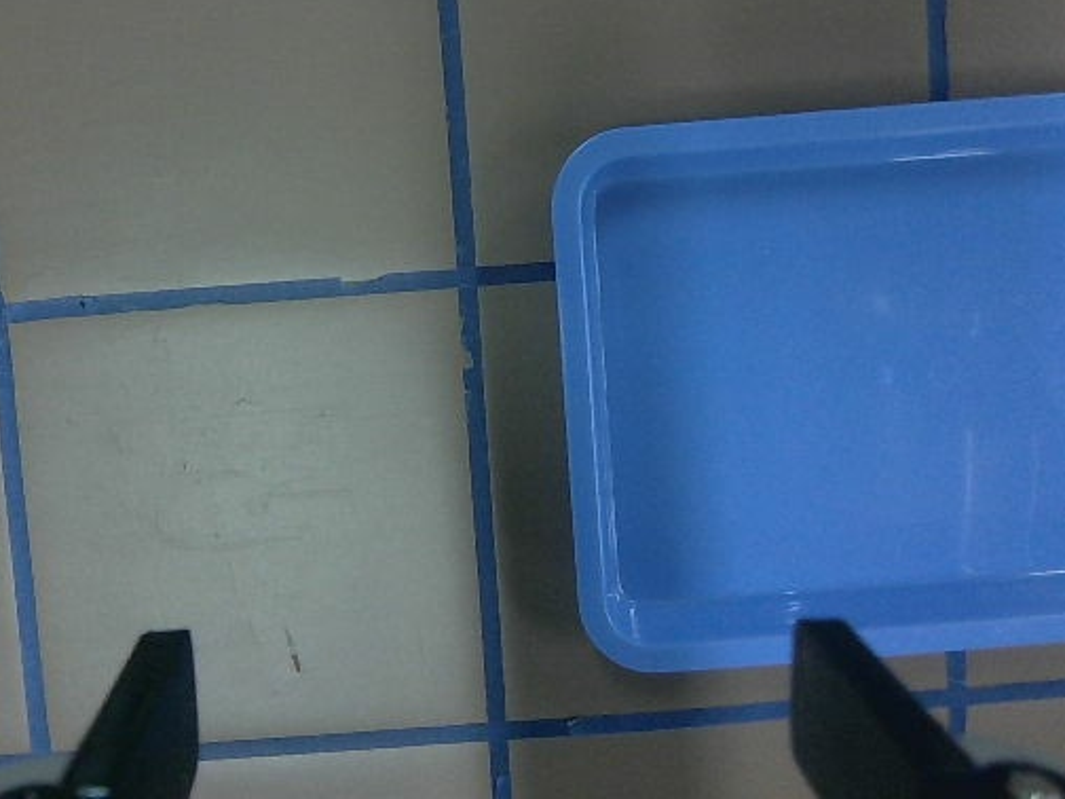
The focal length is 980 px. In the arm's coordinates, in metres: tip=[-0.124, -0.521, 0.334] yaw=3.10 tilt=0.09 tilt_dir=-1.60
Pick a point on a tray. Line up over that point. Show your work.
Tray: pixel (818, 307)
Spot straight below the gripper: (440, 389)
Offset right in the image ≈ 0.192 m
Offset up in the image ≈ 0.039 m
Image right, in the arm's axes = (cos(yaw), sin(yaw)) = (cos(3.10), sin(3.10)) = (-0.999, 0.042)
Image up, in the arm's axes = (-sin(yaw), cos(yaw)) = (-0.042, -0.999)
Move = offset right × image right + offset up × image up = 0.192 × (-0.999, 0.042) + 0.039 × (-0.042, -0.999) = (-0.193, -0.031) m
Goal = tip + move = (-0.124, -0.521) + (-0.193, -0.031) = (-0.317, -0.552) m
Length of the move = √((-0.193)² + (-0.031)²) = 0.195 m
Lined up before the move (within 0.02 m)? 0.195 ≥ 0.02, so no
